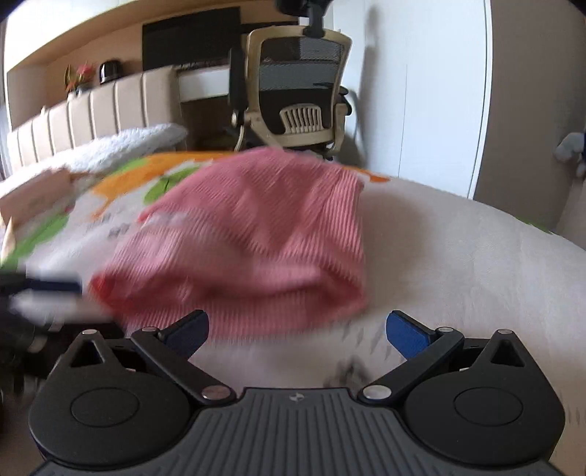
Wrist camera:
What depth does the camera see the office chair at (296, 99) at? approximately 39.2 inches
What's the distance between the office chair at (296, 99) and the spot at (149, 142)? approximately 24.1 inches
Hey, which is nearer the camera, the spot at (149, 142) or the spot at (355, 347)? the spot at (355, 347)
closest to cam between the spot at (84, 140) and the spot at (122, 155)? the spot at (122, 155)
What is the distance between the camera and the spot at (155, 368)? approximately 2.6 inches
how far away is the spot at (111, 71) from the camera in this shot approximately 49.1 inches
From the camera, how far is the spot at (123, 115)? approximately 44.4 inches
